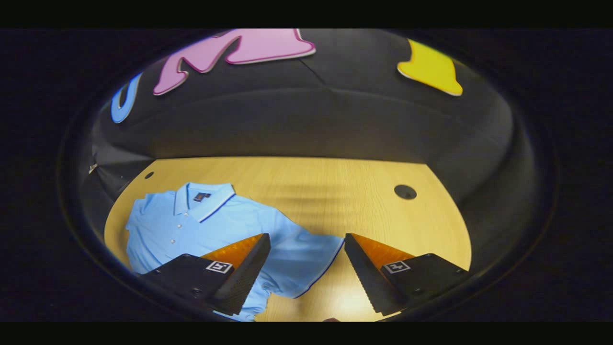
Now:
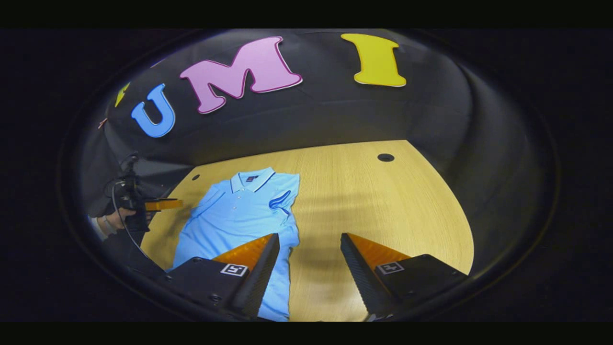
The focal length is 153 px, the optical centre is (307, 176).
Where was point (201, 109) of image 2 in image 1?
[157, 89]
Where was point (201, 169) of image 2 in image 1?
[158, 165]
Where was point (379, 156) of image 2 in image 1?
[396, 188]
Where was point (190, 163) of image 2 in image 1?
[150, 155]
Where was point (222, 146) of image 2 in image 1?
[181, 140]
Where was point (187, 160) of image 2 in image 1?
[147, 151]
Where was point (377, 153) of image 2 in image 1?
[392, 182]
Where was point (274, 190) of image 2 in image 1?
[228, 228]
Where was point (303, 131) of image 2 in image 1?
[291, 133]
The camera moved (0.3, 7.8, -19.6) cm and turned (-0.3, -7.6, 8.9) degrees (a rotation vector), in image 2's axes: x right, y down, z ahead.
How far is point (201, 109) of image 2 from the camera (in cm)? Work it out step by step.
Same point in image 1: (157, 89)
Lens distortion: too large to triangulate
Depth by eye ≈ 43.4 cm
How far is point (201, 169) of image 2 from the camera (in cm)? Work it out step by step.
Same point in image 1: (158, 165)
Lens distortion: too large to triangulate
Depth by eye ≈ 73.3 cm
